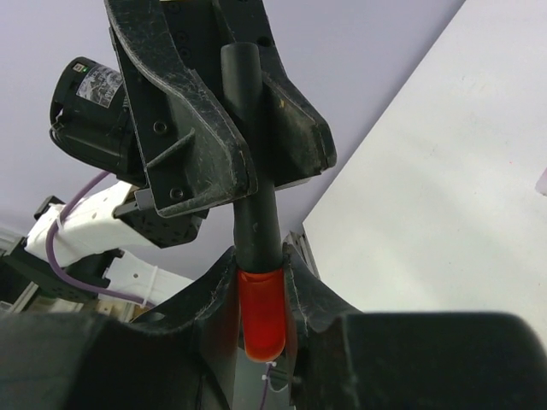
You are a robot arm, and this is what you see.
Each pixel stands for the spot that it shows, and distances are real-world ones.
line length the point at <287, 155> to the point at <298, 45> ... 591 millimetres
est. distance the point at <32, 383> to the point at <285, 251> ... 101 millimetres
the point at <285, 251> depth value ... 128 millimetres
line length the point at <331, 301> to the point at <120, 161> ... 217 millimetres
depth at the point at <120, 161> ... 249 millimetres
